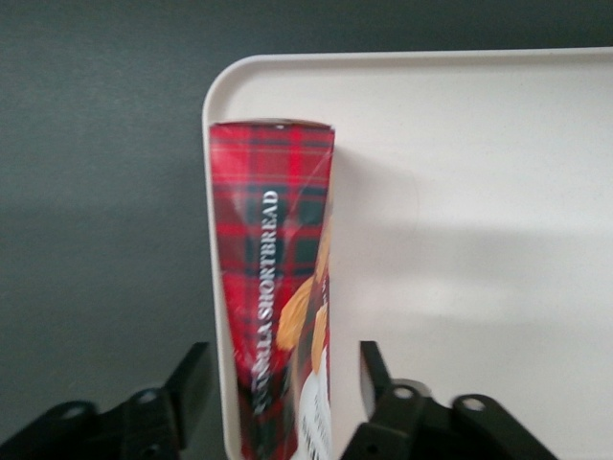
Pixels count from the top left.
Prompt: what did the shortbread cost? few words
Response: Can't tell, no price visible

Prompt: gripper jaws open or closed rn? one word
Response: Open

Prompt: Which is at less depth: point x=336, y=346 or the red cookie box at x=273, y=278?
Response: the red cookie box at x=273, y=278

Prompt: Estimate the camera's range to the cream-white tray at x=479, y=192.
Response: 22.0 centimetres

Prompt: What's the z-distance of point x=377, y=433 from the camera?
Response: 8.7 centimetres

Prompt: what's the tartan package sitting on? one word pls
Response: Tray

